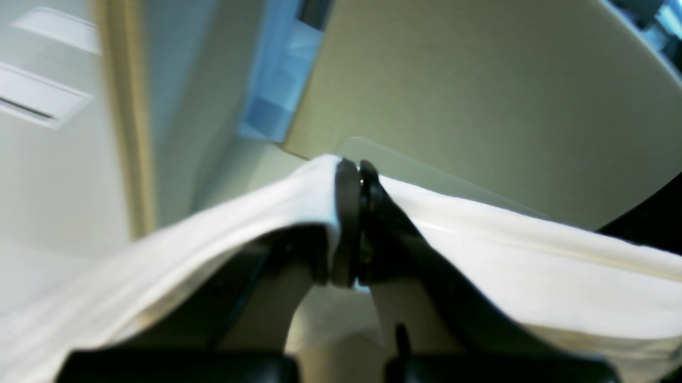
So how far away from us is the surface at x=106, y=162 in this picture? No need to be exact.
Estimated at 41cm.
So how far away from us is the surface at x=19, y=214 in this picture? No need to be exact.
Estimated at 33cm.
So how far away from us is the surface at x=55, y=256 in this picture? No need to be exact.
Estimated at 32cm.
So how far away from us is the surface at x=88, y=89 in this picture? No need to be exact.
Estimated at 49cm.
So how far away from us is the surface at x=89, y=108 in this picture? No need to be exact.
Estimated at 46cm.
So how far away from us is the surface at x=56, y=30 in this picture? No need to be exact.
Estimated at 54cm.
